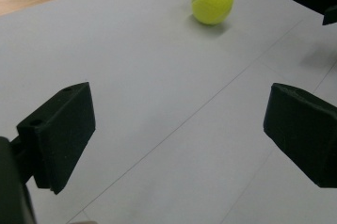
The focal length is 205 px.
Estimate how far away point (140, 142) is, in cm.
20.8
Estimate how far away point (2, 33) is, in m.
0.273
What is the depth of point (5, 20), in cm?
29.0
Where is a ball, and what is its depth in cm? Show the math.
Pixel: (212, 8)
Endpoints: (192, 11), (230, 11)
Span in the image = 230 - 192 = 38 px
Physical span ≈ 5.9 cm
Distance = focal length × physical span / span in the image = 205 × 5.9 / 38 = 31.8 cm
